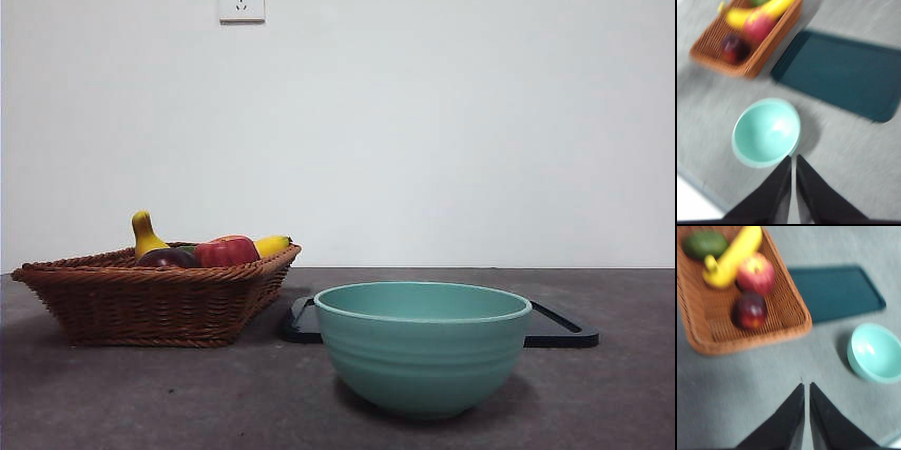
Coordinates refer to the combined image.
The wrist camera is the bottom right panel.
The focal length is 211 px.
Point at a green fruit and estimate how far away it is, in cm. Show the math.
Position in the image: (704, 243)
Edge pixels: (683, 250), (726, 239)
Apparent size = √((726 - 683)² + (250 - 239)²) = 44 px
Actual size ≈ 8.2 cm
Distance = focal length · actual size / apparent size = 211 · 8.2 / 44 = 39.3 cm
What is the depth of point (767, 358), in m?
0.380
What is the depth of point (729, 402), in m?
0.324
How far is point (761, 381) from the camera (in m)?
0.356
